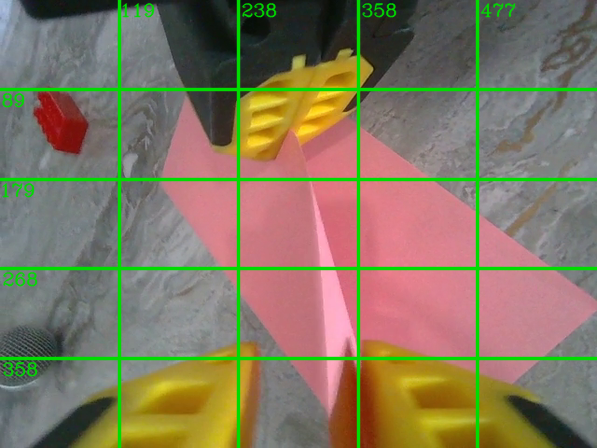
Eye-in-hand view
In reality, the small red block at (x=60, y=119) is 37 mm wide.
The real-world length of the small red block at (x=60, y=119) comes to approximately 66 mm.
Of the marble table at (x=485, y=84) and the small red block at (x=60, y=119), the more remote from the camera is the small red block.
